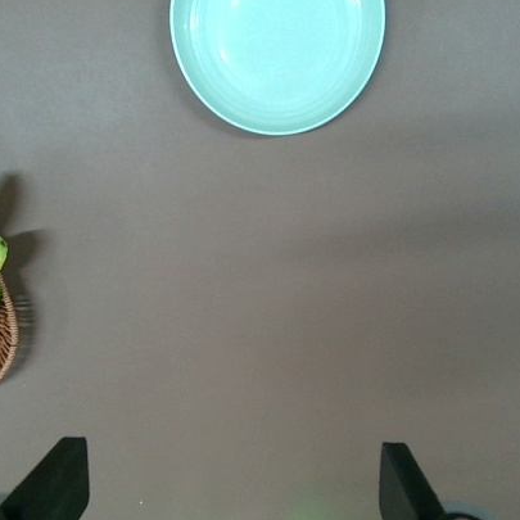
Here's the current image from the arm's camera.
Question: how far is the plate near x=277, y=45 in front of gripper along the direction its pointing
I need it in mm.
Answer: 343 millimetres

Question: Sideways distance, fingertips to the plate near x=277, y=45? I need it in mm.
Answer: 21 millimetres to the right

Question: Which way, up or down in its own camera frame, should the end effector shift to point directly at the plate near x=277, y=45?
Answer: Up

